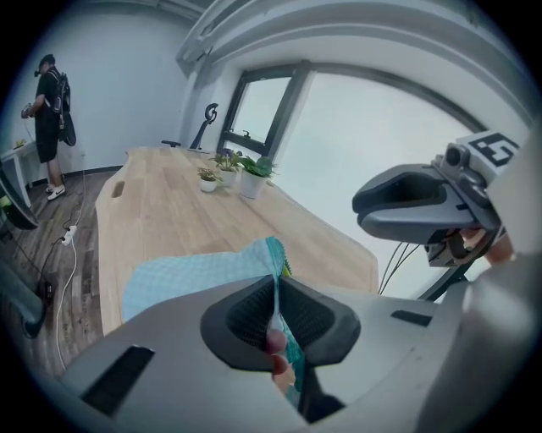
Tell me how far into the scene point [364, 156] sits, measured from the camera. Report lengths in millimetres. 696 mm.
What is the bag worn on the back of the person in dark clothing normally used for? It is normally used for carrying personal belongings on the back.
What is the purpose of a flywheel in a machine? A flywheel stores rotational energy and helps to keep the speed of a machine steady.
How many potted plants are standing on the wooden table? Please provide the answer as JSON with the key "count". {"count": 3}
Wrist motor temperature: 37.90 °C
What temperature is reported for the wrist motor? The reported wrist motor temperature is 37.90 °C.
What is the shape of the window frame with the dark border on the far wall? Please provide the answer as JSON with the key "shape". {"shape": "rectangular"}
